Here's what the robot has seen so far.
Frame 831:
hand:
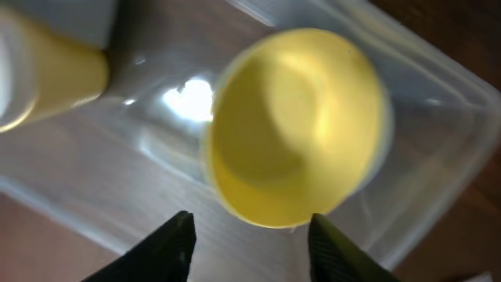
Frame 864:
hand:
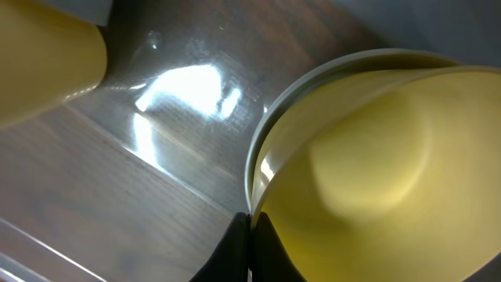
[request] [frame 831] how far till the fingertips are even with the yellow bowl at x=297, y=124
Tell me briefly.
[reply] 0.113 metres from the fingertips.
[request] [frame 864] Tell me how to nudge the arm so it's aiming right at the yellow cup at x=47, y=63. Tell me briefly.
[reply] Translate 0.092 metres to the left and 0.055 metres up.
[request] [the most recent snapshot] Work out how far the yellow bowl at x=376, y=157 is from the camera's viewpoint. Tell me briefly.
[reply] About 0.156 metres from the camera.
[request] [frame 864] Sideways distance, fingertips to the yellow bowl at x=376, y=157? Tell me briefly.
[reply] Estimate: 0.079 metres to the right.
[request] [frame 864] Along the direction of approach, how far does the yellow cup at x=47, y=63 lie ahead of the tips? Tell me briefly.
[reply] 0.047 metres ahead.
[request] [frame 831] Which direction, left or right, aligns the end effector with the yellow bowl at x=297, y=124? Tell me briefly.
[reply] That's right.
